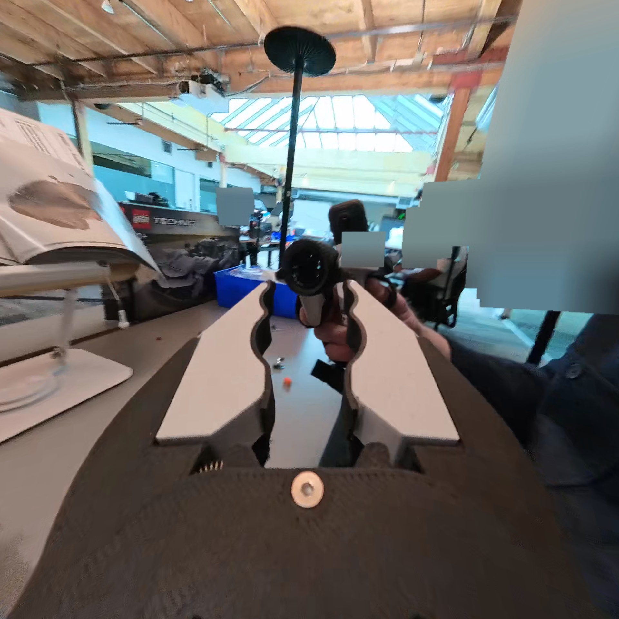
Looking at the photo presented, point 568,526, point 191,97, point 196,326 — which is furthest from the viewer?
point 191,97

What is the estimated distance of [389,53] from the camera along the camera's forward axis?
3.424 m

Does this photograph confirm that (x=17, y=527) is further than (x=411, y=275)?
No

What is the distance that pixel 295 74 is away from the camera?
151.6 cm

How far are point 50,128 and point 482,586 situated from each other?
0.700 m

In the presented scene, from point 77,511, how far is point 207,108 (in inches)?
215.15

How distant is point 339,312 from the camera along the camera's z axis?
28.5cm

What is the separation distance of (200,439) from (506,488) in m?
0.067

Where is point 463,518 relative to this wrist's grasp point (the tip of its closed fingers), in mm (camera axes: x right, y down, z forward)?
(27, 52, -106)

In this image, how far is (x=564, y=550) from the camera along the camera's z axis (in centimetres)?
4.5

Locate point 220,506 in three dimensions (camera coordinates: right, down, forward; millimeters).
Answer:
(-16, 36, 47)

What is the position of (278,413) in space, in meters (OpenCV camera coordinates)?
(-0.045, 0.150, 0.377)

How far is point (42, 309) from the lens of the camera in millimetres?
2263

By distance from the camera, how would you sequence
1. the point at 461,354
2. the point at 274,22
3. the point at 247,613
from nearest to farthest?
the point at 247,613
the point at 461,354
the point at 274,22

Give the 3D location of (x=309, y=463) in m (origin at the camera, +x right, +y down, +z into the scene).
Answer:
(-0.001, 0.179, 0.303)

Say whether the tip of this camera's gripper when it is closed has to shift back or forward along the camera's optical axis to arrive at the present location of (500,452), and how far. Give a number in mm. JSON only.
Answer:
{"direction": "back", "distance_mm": 93}

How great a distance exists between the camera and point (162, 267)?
63.3 cm

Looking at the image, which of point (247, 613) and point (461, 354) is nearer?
point (247, 613)

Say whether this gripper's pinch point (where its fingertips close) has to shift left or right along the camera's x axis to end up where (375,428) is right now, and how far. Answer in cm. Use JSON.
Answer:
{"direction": "right", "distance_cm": 1.7}

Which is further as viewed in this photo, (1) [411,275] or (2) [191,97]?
(2) [191,97]

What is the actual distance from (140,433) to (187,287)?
2.394ft

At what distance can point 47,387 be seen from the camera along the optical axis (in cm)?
35.7

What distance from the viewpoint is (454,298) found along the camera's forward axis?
1941 millimetres

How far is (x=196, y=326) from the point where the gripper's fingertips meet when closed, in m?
0.550

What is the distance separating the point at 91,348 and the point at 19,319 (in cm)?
236.2

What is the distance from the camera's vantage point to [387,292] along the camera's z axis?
0.806ft

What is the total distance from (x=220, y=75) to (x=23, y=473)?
5.603 m
